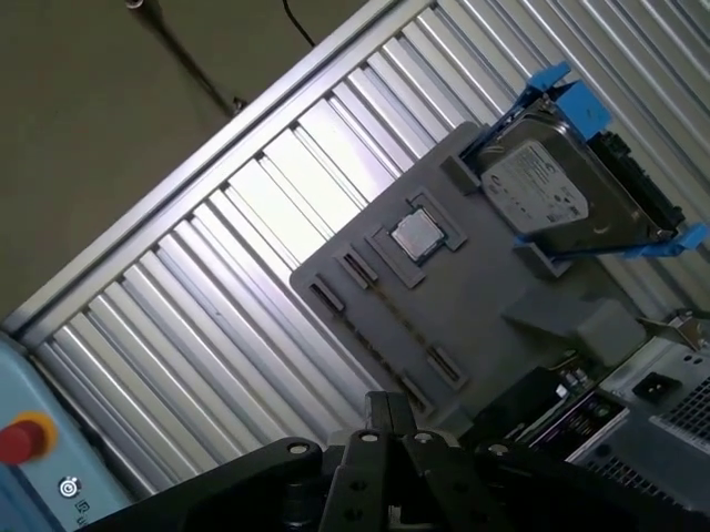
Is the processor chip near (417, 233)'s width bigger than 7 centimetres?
No.

